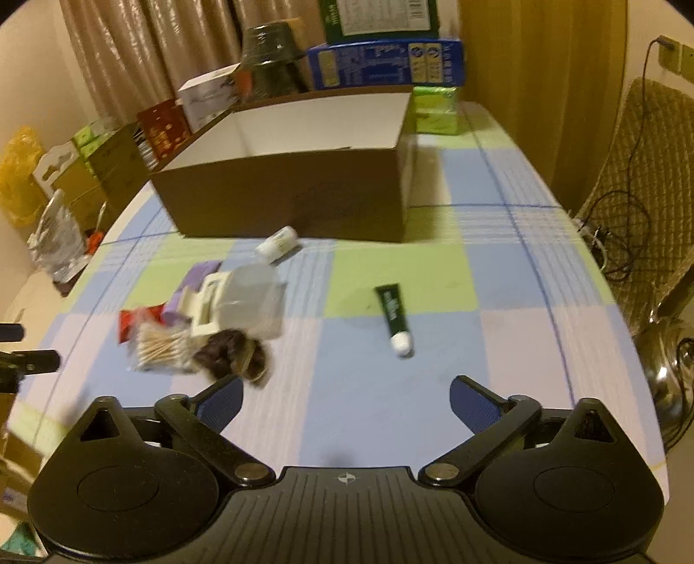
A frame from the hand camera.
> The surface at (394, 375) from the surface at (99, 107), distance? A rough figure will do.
around 2087 mm
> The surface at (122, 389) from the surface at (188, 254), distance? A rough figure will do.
around 214 mm
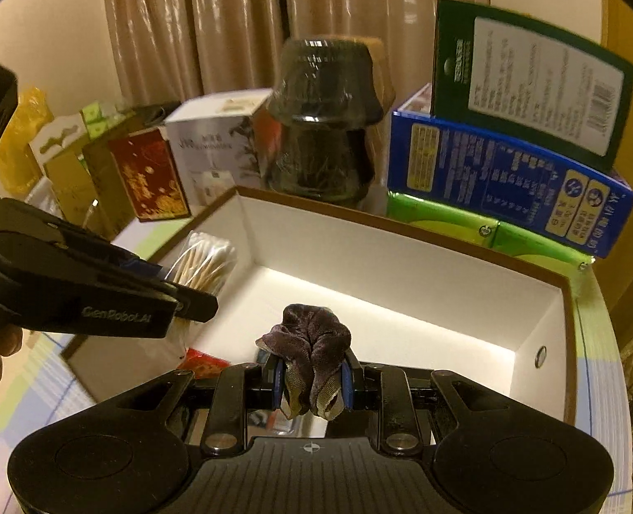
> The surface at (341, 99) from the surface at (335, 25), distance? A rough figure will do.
around 1061 mm
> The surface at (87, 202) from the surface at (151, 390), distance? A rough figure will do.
around 1098 mm
